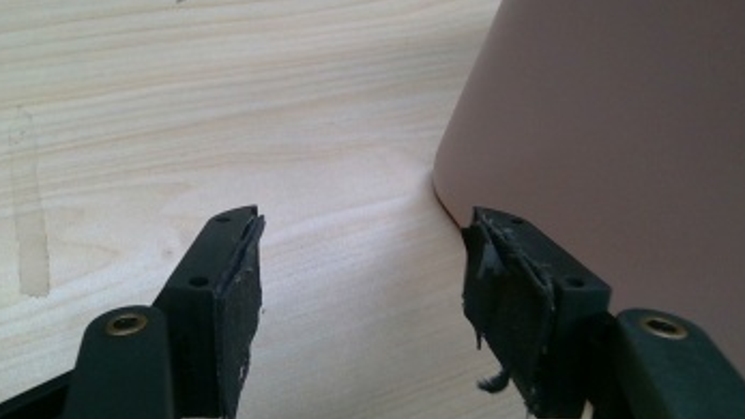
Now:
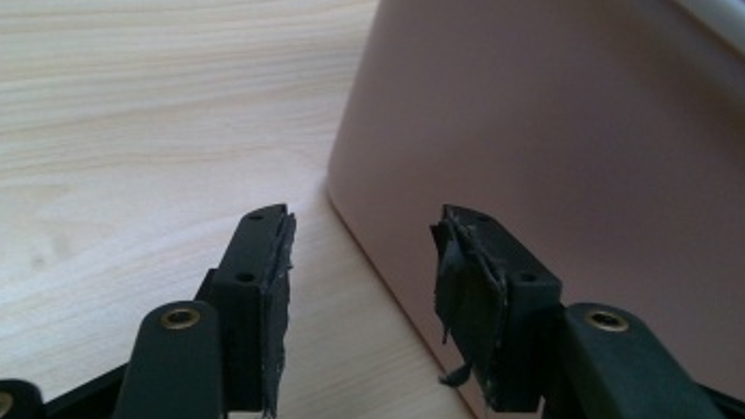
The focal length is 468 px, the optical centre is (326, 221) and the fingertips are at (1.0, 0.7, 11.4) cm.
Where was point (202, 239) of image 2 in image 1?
[315, 233]
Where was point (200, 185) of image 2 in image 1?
[309, 182]
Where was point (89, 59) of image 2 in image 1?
[200, 66]
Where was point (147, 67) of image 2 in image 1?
[252, 72]
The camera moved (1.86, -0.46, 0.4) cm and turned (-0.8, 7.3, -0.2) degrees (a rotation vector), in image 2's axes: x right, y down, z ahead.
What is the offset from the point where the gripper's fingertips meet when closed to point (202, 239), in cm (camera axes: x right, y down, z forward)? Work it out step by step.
Match in image 1: (315, 233)
Lens distortion: small
With the camera's turn undone = (315, 233) rotated by (0.8, -7.3, 0.2) degrees = (255, 226)
Disparity in x = 255 − 202 = 53 px
Pixels from centre = 255 − 326 = -71 px
Depth = (focal length × move right − pixels from centre × move ahead) / disparity = (468 × 1.86 − (-71) × 0.4) / 53 = (870.48 − (-28.4)) / 53 = 898.88 / 53 = 17.0 cm
Right of the camera = (x − centre x) × depth / focal length = (202 − 326) × 17.0 / 468 = -4.5 cm
Down from the camera = (y − centre y) × depth / focal length = (239 − 221) × 17.0 / 468 = 0.7 cm
Offset = (right, down, depth) − fingertips = (-4.5, 0.7, 17.0) − (1.0, 0.7, 11.4) = (-5.5, 0.0, 5.6) cm
Between the fingers? no
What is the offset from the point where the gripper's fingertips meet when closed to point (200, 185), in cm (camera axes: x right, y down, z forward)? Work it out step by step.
Match in image 1: (309, 182)
Lens distortion: small
With the camera's turn undone = (309, 182) rotated by (0.8, -7.3, 0.2) degrees = (249, 175)
Disparity in x = 249 − 200 = 49 px
Pixels from centre = 249 − 326 = -77 px
Depth = (focal length × move right − pixels from centre × move ahead) / disparity = (468 × 1.86 − (-77) × 0.4) / 49 = (870.48 − (-30.8)) / 49 = 901.28 / 49 = 18.4 cm
Right of the camera = (x − centre x) × depth / focal length = (200 − 326) × 18.4 / 468 = -5.0 cm
Down from the camera = (y − centre y) × depth / focal length = (185 − 221) × 18.4 / 468 = -1.4 cm
Offset = (right, down, depth) − fingertips = (-5.0, -1.4, 18.4) − (1.0, 0.7, 11.4) = (-6.0, -2.1, 7.0) cm
Between the fingers? no
